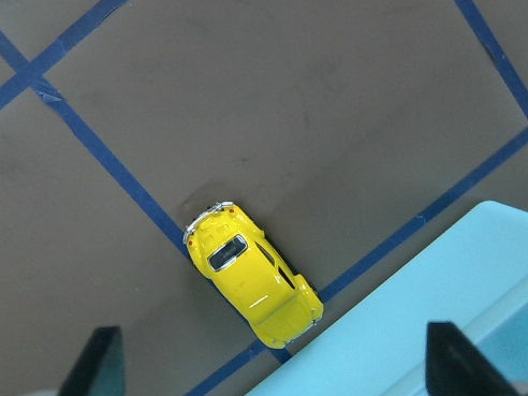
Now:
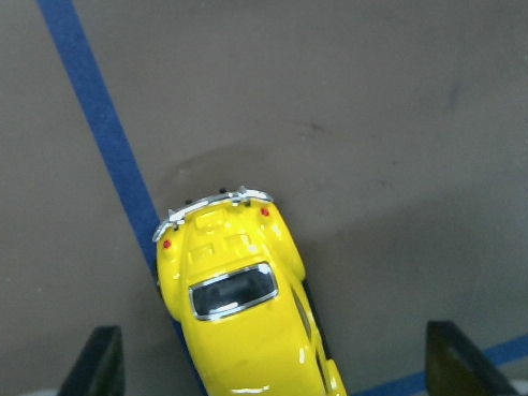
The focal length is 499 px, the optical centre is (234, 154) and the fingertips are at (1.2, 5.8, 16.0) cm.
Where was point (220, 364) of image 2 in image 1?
[232, 287]
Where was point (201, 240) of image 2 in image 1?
[205, 235]
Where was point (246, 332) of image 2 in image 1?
[239, 269]
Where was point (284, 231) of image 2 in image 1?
[245, 216]
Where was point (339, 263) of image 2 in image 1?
[283, 222]
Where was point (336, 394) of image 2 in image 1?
[306, 292]
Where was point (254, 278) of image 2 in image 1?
[236, 243]
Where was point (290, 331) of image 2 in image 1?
[257, 262]
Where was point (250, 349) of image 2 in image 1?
[243, 277]
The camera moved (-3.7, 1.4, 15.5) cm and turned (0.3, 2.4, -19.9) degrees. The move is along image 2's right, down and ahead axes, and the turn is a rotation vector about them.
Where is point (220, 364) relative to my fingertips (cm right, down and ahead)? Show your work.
Match in image 1: (232, 287)
Lens distortion: small
Corrected for the turn = (232, 287) rotated by (-0.3, -2.4, 19.9) degrees = (166, 278)
Disparity in y = 278 - 364 = -86 px
Pixels from centre = 278 - 154 = 124 px
Depth = (focal length * move down - pixels from centre * move ahead) / disparity = (499 * 1.4 - 124 * 15.5) / (-86) = (698.6 - 1922) / (-86) = -1223.4 / (-86) = 14.2 cm
Right of the camera = (x - centre x) * depth / focal length = (220 - 234) * 14.2 / 499 = -0.4 cm
Down from the camera = (y - centre y) * depth / focal length = (364 - 154) * 14.2 / 499 = 6.0 cm
From the fingertips = (right, down, depth) - fingertips = (-0.4, 6.0, 14.2) - (1.2, 5.8, 16.0) = (-1.6, 0.2, -1.8) cm
Between the fingers? yes
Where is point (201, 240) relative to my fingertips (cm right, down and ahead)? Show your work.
Match in image 1: (205, 235)
Lens distortion: small
Corrected for the turn = (205, 235) rotated by (-0.3, -2.4, 19.9) degrees = (158, 220)
Disparity in x = 158 - 201 = -43 px
Pixels from centre = 158 - 234 = -76 px
Depth = (focal length * move right - pixels from centre * move ahead) / disparity = (499 * (-3.7) - (-76) * 15.5) / (-43) = (-1846.3 - (-1178)) / (-43) = -668.3 / (-43) = 15.5 cm
Right of the camera = (x - centre x) * depth / focal length = (201 - 234) * 15.5 / 499 = -1.0 cm
Down from the camera = (y - centre y) * depth / focal length = (240 - 154) * 15.5 / 499 = 2.7 cm
From the fingertips = (right, down, depth) - fingertips = (-1.0, 2.7, 15.5) - (1.2, 5.8, 16.0) = (-2.2, -3.1, -0.5) cm
Between the fingers? no
